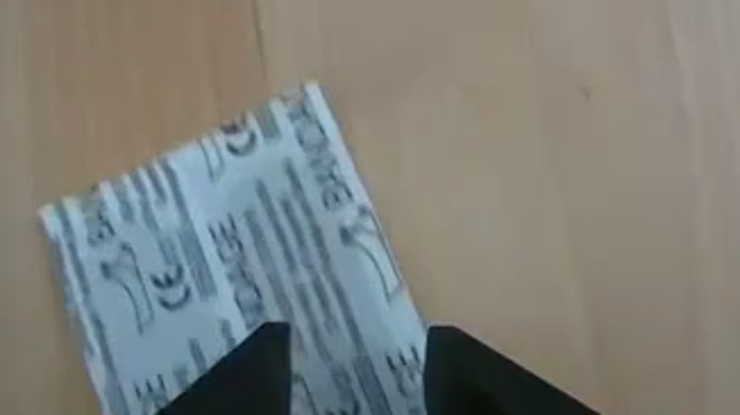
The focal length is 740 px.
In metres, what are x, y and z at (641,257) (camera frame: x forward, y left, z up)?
(0.124, -0.043, -0.008)

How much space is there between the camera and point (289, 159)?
5.11 inches

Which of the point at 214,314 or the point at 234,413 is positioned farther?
the point at 214,314

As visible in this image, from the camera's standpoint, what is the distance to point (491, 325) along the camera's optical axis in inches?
4.82

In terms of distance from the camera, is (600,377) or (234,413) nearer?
(234,413)

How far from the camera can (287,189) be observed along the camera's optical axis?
129mm

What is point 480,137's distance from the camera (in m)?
0.130

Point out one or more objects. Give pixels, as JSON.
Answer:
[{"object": "flat printed sachet", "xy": [244, 323]}]

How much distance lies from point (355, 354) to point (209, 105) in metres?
0.052

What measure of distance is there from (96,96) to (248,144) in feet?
0.104

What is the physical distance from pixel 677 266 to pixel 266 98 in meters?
0.075

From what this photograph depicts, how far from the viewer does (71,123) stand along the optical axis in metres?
0.134

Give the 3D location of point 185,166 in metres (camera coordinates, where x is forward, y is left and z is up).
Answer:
(0.130, 0.034, 0.007)

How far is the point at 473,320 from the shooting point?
12.3 cm

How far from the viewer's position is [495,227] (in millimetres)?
126

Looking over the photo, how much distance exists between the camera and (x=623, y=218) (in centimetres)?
12.6

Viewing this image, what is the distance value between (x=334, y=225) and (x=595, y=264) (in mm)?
43
